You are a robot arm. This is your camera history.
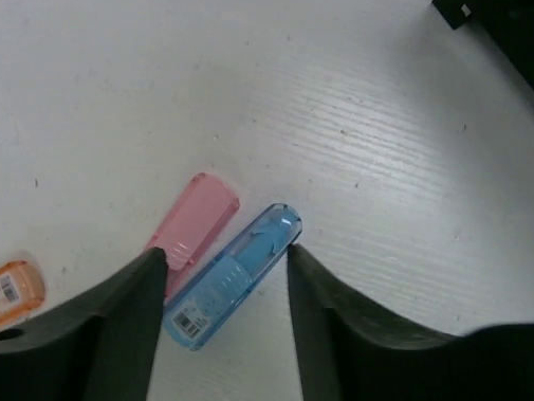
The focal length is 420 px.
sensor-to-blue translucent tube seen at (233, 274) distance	0.20 m
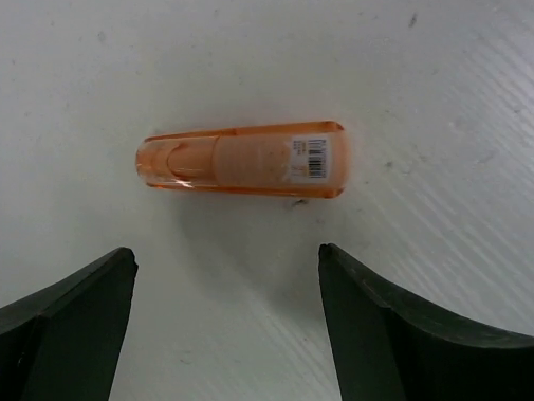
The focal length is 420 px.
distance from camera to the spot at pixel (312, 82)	0.15 m
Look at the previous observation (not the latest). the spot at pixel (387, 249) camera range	0.21 m
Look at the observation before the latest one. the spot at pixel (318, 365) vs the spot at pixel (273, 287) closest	the spot at pixel (318, 365)
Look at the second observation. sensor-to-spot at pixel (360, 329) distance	0.10 m
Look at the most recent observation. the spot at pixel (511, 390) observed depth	0.05 m
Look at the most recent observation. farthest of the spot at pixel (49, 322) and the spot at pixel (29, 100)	the spot at pixel (29, 100)
